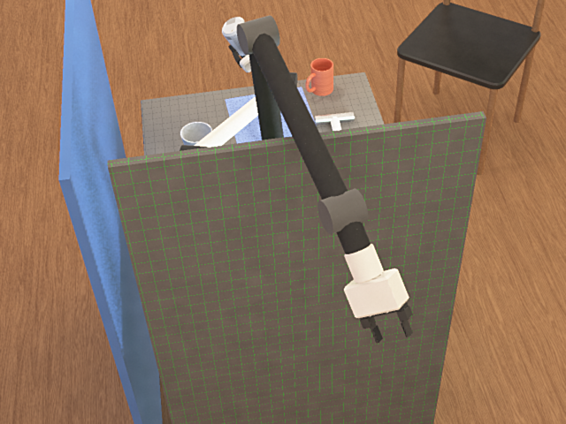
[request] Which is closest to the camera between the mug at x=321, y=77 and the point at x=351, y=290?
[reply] the point at x=351, y=290
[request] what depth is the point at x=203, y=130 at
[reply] 2.37 meters
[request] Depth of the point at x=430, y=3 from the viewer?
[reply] 4.34 meters
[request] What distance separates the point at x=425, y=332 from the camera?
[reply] 2.08 meters
